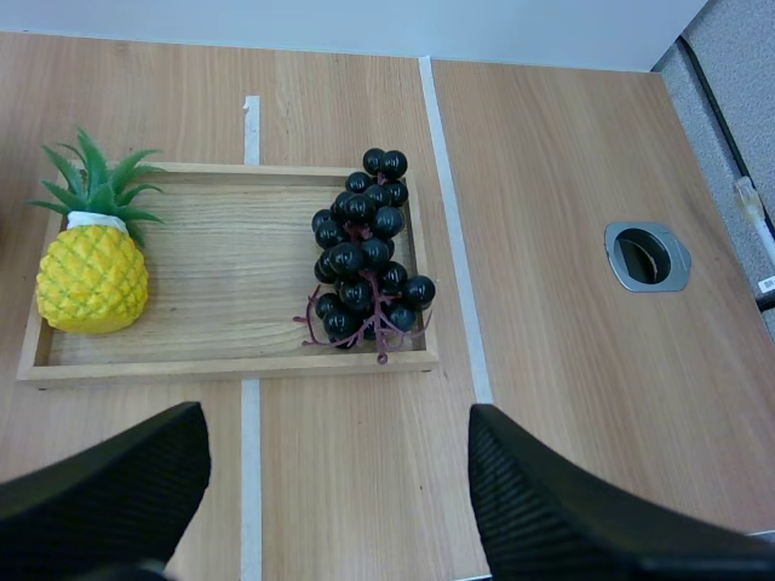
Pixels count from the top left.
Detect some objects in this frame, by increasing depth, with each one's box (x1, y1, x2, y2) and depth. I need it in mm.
- yellow toy pineapple: [30, 130, 161, 333], 267 mm
- black grape bunch: [294, 148, 436, 364], 301 mm
- wooden tray: [18, 163, 438, 386], 346 mm

